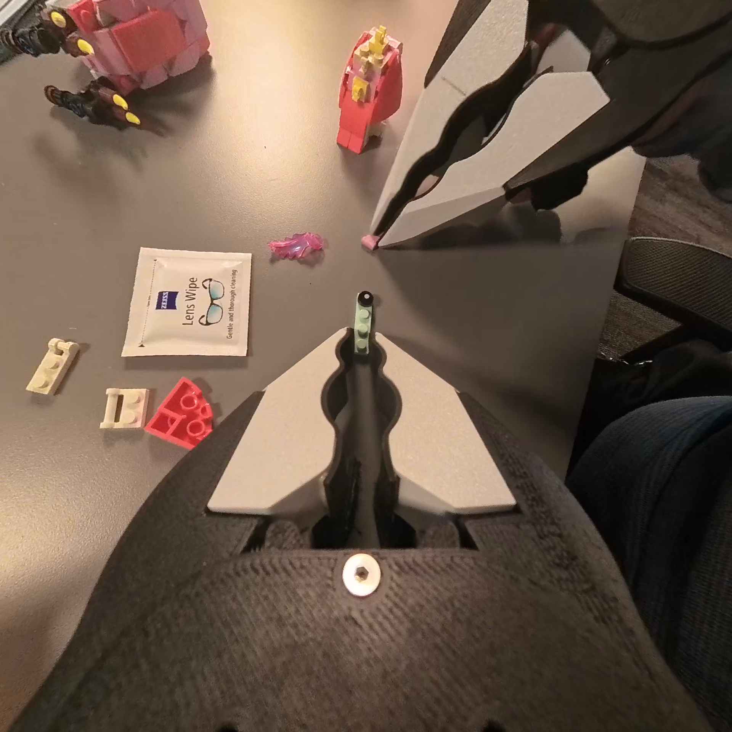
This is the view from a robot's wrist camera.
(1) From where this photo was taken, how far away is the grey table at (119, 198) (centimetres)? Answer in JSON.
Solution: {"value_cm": 15.2}
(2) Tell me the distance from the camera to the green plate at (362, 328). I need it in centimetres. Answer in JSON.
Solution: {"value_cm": 15.1}
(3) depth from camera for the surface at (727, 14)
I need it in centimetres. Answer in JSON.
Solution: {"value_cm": 9.2}
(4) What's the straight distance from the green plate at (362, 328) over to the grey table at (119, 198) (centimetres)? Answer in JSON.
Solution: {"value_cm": 13.7}
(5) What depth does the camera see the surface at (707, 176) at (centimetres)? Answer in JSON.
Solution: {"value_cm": 18.5}
